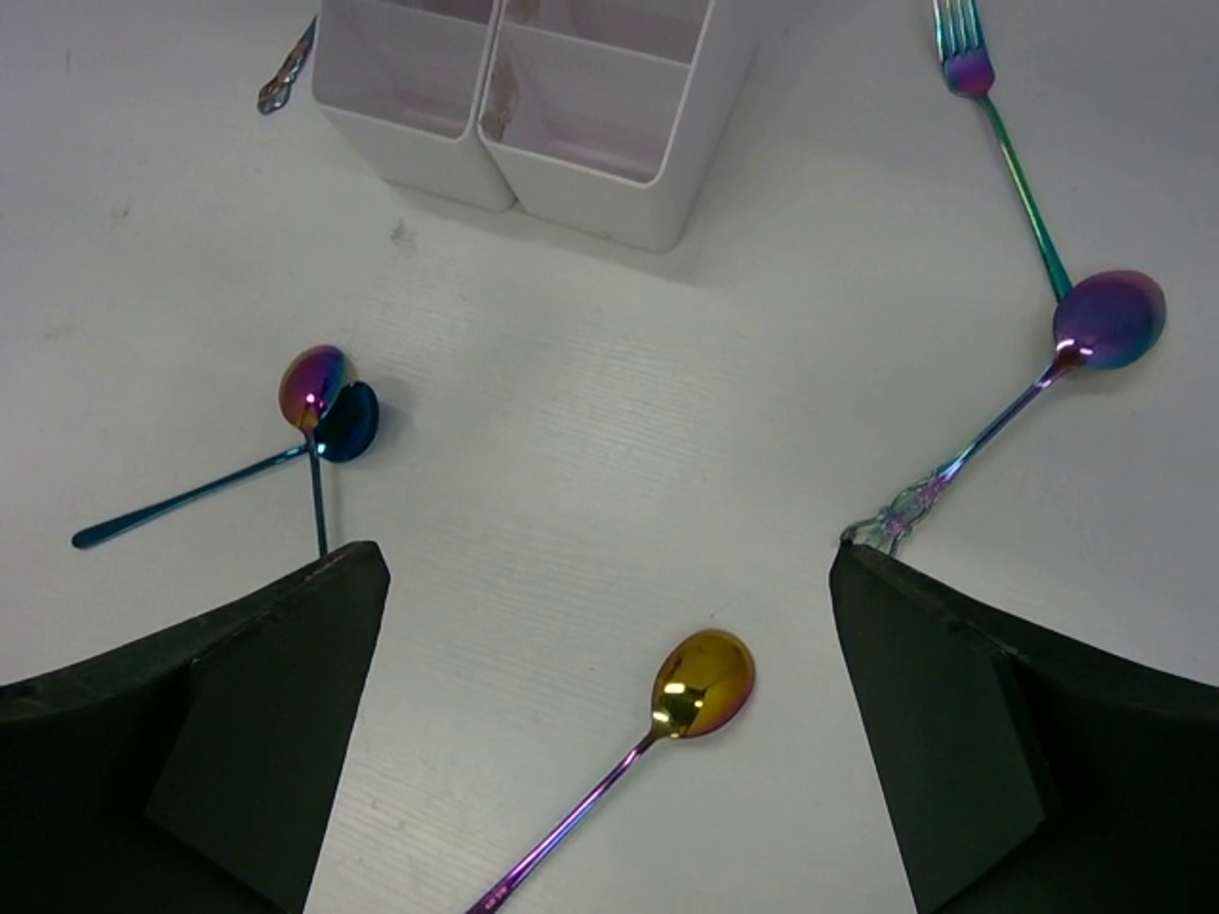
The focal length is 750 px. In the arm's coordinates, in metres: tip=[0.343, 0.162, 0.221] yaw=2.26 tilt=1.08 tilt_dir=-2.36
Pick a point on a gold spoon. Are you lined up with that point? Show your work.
Gold spoon: pixel (705, 680)
Where the gripper would land if it went straight down: (687, 594)
Gap right in the picture ≈ 0.009 m
Gap up in the picture ≈ -0.038 m
Picture right, in the arm's axes = (cos(yaw), sin(yaw)) = (cos(2.26), sin(2.26)) = (-0.636, 0.772)
Picture up, in the arm's axes = (-sin(yaw), cos(yaw)) = (-0.772, -0.636)
Move = gap right × picture right + gap up × picture up = 0.009 × (-0.636, 0.772) + (-0.038) × (-0.772, -0.636) = (0.024, 0.031) m
Goal = tip + move = (0.343, 0.162) + (0.024, 0.031) = (0.367, 0.193) m
Length of the move = √(0.024² + 0.031²) = 0.039 m
Lined up (within 0.02 m)? 0.039 ≥ 0.02, so no
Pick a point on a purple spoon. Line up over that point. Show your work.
Purple spoon: pixel (1111, 318)
Where the gripper would land if it went straight down: (687, 594)
Gap right in the picture ≈ 0.195 m
Gap up in the picture ≈ 0.119 m
Picture right, in the arm's axes = (cos(yaw), sin(yaw)) = (cos(2.26), sin(2.26)) = (-0.636, 0.772)
Picture up, in the arm's axes = (-sin(yaw), cos(yaw)) = (-0.772, -0.636)
Move = gap right × picture right + gap up × picture up = 0.195 × (-0.636, 0.772) + 0.119 × (-0.772, -0.636) = (-0.216, 0.075) m
Goal = tip + move = (0.343, 0.162) + (-0.216, 0.075) = (0.127, 0.237) m
Length of the move = √((-0.216)² + 0.075²) = 0.229 m
Already lined up (within 0.02 m)? 0.229 ≥ 0.02, so no
